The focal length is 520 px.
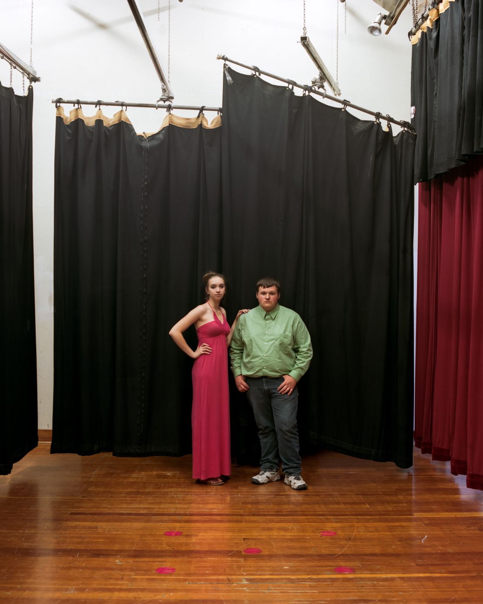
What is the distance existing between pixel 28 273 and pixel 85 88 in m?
1.71

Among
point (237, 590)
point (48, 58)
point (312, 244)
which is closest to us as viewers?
point (237, 590)

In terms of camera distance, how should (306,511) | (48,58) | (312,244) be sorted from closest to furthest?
(306,511)
(312,244)
(48,58)

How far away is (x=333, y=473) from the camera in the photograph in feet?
11.2

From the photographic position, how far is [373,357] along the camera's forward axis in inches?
131

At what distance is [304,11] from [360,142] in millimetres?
1086

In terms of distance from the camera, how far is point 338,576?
2.19 meters

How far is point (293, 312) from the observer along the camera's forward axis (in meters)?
3.31

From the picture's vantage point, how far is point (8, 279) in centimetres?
298

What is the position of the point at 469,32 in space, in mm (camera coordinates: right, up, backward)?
(1276, 1507, -2883)

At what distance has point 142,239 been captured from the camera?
3369 millimetres

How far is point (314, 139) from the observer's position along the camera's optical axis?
3332 millimetres

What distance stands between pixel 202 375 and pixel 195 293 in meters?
0.56

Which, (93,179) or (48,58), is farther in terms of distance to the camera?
(48,58)

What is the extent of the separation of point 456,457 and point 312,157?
207cm

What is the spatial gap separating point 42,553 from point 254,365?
60.6 inches

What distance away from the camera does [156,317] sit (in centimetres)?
339

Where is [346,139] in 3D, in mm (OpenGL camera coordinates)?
(670, 1044, -3303)

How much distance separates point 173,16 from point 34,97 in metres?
1.28

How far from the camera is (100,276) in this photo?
134 inches

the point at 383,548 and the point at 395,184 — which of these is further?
the point at 395,184

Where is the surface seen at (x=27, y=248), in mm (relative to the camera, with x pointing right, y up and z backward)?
(-1351, 339, -3250)

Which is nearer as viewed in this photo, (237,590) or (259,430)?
(237,590)
